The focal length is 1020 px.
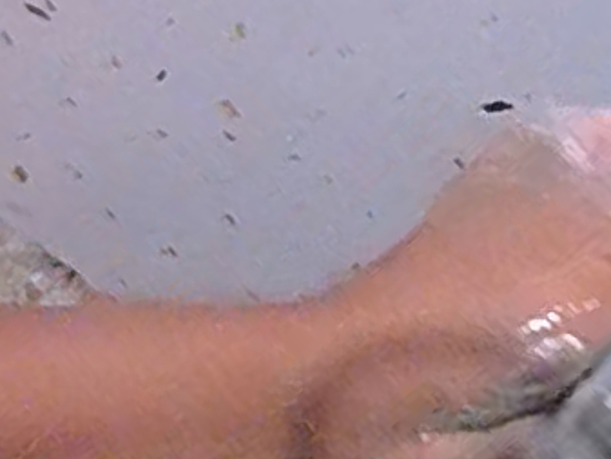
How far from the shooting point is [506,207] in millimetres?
242

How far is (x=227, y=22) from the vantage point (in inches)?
19.52

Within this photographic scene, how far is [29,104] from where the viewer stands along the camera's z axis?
661 millimetres

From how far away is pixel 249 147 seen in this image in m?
0.554

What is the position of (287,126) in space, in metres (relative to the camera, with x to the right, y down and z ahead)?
(-0.011, -0.052, 0.528)

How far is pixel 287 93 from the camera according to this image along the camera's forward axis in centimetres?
51.1

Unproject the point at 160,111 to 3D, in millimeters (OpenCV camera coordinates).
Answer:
(-84, -68, 582)

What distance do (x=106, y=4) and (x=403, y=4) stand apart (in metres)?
0.180

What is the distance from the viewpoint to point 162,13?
1.693ft

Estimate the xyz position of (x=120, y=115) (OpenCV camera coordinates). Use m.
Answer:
(-0.112, -0.069, 0.611)

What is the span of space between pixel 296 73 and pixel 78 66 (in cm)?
16.1

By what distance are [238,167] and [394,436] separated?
34.5cm

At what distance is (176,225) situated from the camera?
2.121 ft

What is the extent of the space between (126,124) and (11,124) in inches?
4.91

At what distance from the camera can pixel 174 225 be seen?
2.124 ft

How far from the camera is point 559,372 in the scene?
230 millimetres
